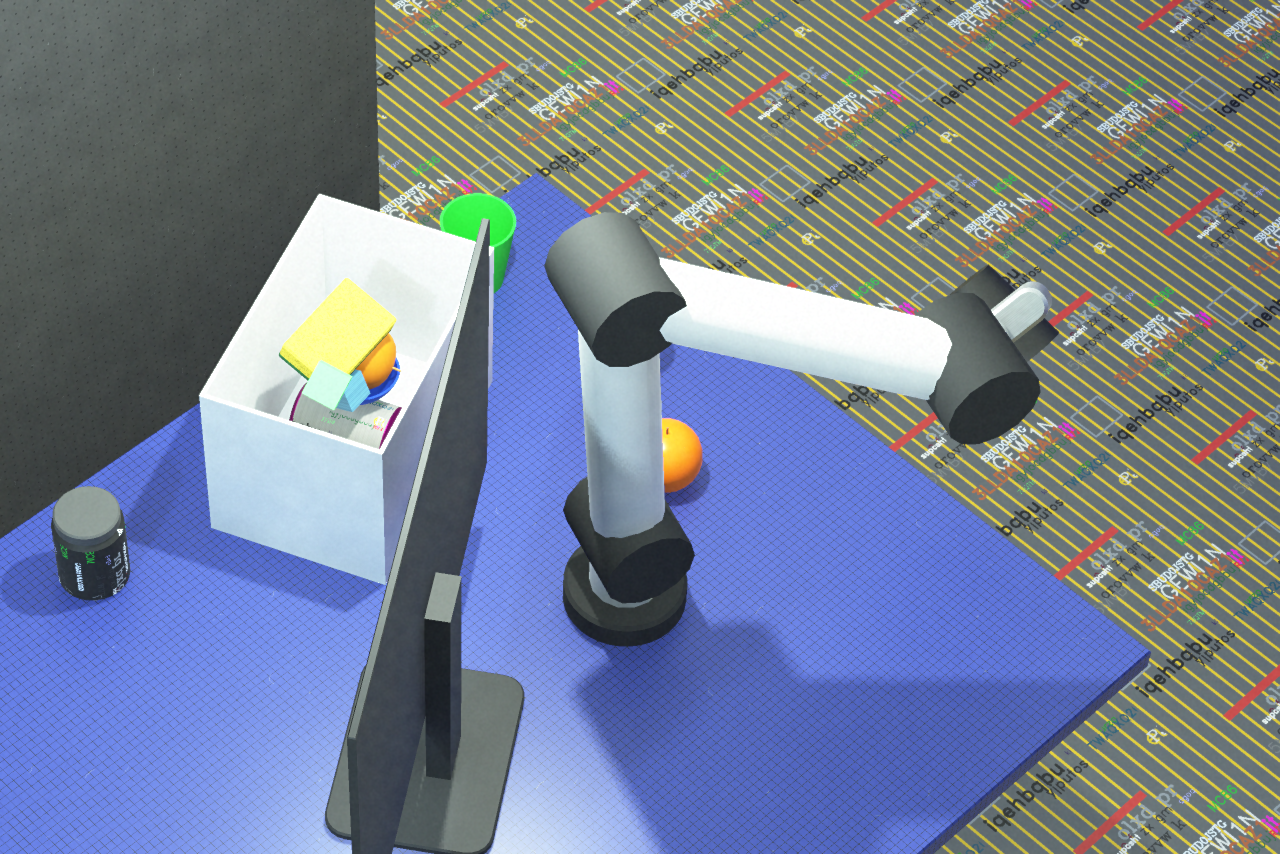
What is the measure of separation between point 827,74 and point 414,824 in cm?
227.1

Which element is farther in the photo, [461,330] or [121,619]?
[121,619]

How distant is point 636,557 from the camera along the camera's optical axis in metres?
3.43

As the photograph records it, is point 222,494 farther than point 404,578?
Yes

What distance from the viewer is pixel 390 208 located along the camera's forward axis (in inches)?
203.26

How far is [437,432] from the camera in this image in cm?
311.2

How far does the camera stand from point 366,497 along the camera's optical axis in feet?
11.40

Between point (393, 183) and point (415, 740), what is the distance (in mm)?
2018

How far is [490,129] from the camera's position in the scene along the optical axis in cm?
527.6

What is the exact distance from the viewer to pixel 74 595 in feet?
11.63

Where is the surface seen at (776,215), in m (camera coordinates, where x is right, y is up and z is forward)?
(0.207, 0.321, 5.187)

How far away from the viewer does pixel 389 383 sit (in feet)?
11.94

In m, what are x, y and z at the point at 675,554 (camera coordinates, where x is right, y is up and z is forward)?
(0.036, -0.129, 3.462)

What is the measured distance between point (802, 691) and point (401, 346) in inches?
24.16

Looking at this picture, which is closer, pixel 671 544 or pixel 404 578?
pixel 404 578

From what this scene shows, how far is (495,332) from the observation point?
12.486ft

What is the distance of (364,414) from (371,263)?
170mm

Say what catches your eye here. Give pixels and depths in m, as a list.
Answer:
- monitor [414, 679]: 3.220 m
- block [327, 384]: 3.495 m
